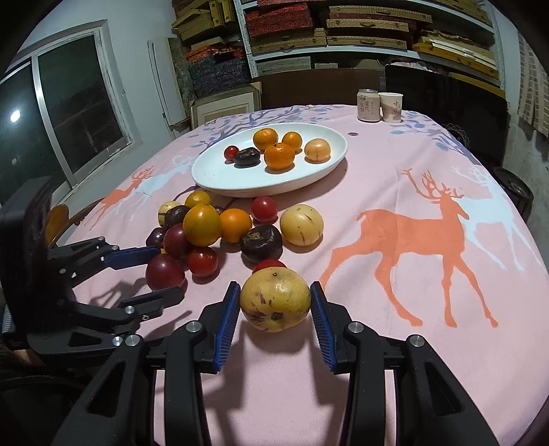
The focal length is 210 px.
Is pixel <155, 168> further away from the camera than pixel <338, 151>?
yes
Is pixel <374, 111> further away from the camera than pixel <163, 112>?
no
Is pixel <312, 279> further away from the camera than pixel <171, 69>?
no
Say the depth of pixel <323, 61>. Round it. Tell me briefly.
106 centimeters, roughly.
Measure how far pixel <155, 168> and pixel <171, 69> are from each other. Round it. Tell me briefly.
About 150 centimeters.
